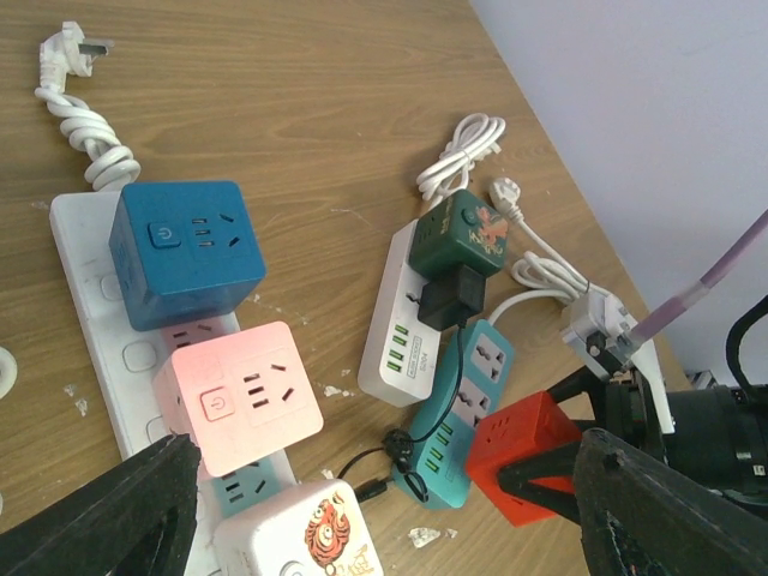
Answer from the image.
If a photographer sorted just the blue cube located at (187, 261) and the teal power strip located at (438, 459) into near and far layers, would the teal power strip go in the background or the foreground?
The background
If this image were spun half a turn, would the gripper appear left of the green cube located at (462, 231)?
No
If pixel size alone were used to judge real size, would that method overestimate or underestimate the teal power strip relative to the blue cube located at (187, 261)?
Underestimate
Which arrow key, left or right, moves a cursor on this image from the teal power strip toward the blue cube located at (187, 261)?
Left
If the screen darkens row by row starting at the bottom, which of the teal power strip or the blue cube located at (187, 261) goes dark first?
The teal power strip
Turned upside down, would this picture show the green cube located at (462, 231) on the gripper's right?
No
